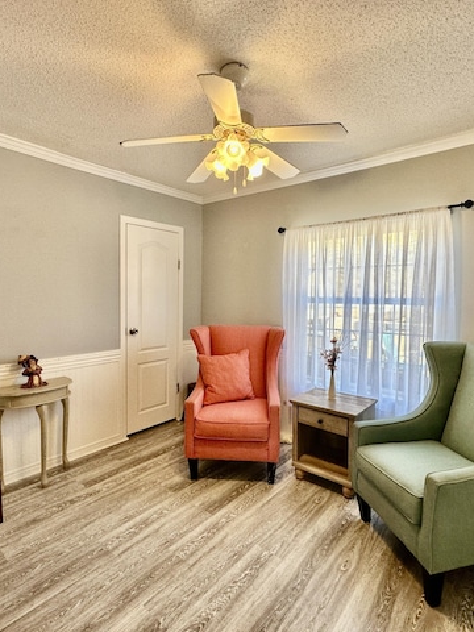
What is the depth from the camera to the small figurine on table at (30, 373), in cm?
244.9
